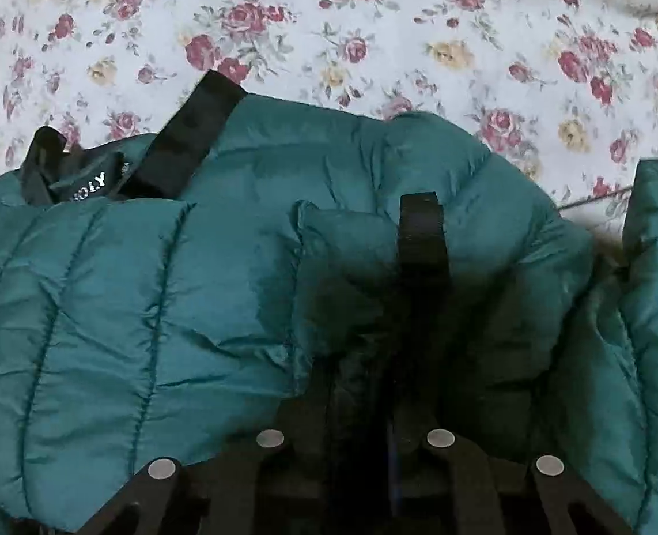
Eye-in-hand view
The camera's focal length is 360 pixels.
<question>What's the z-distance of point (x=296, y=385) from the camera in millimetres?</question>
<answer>I'd say 114 mm.</answer>
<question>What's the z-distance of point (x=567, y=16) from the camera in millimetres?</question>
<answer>I'd say 180 mm.</answer>
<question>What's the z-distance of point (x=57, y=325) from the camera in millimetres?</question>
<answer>I'd say 114 mm.</answer>
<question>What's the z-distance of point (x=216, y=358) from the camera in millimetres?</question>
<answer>I'd say 111 mm.</answer>
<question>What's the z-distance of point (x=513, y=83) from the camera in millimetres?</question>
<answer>I'd say 189 mm.</answer>
